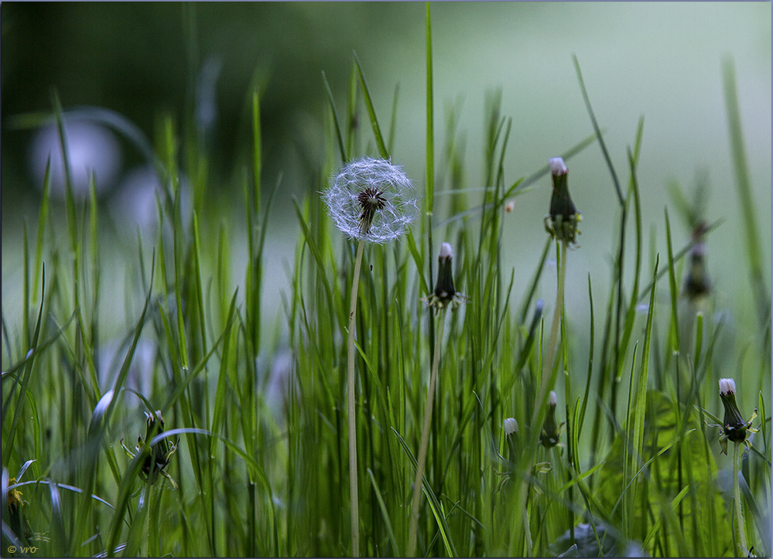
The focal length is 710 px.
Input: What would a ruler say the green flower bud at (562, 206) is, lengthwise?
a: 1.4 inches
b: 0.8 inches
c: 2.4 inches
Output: a
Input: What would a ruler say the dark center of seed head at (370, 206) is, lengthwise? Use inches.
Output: 0.8 inches
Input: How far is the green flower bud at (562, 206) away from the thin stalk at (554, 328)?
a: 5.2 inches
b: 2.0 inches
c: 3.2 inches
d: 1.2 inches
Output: b
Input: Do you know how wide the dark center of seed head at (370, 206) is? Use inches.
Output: 0.4 inches
